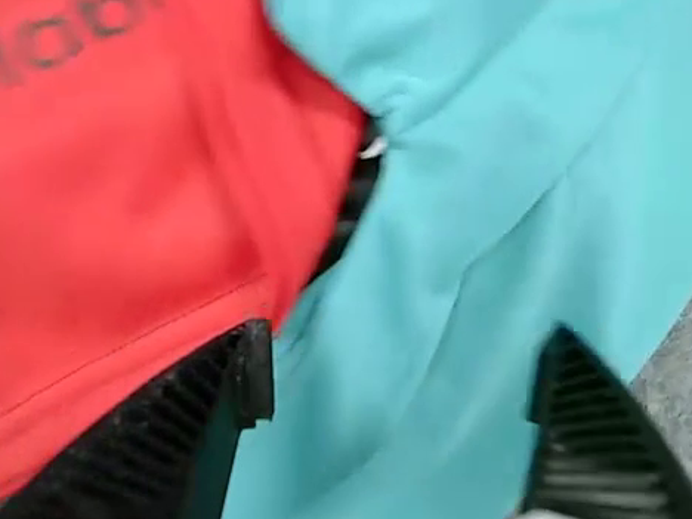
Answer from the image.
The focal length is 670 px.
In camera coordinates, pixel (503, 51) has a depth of 19.1 cm.
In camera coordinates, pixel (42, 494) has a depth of 8.4 cm.
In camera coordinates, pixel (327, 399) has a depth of 19.1 cm.
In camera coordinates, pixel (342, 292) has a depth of 19.0 cm.
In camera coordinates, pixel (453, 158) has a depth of 19.0 cm.
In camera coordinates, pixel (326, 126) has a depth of 18.9 cm.
